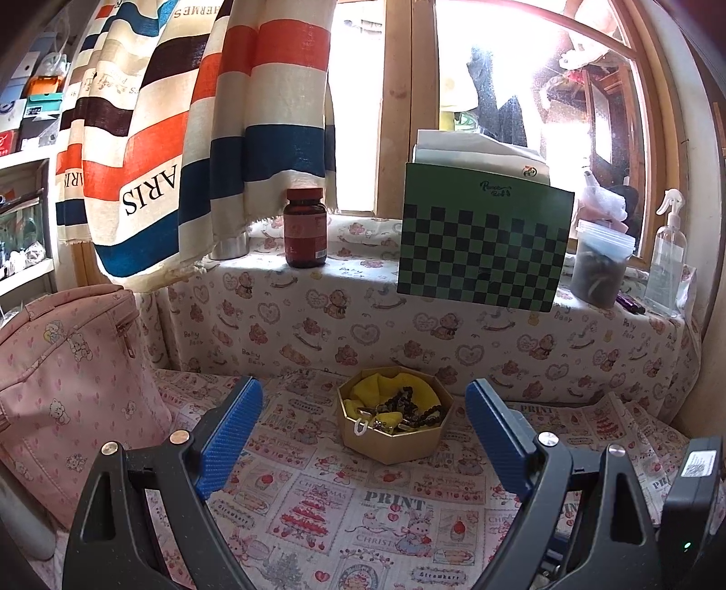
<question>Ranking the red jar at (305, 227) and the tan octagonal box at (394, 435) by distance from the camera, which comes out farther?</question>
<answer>red jar</answer>
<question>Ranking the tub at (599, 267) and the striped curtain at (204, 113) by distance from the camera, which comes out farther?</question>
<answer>tub</answer>
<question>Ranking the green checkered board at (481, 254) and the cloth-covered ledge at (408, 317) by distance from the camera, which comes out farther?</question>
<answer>cloth-covered ledge</answer>
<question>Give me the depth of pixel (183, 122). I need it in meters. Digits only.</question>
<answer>0.279</answer>
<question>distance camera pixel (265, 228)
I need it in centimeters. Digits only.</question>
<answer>43.3</answer>
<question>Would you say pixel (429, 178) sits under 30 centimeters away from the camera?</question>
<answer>yes</answer>
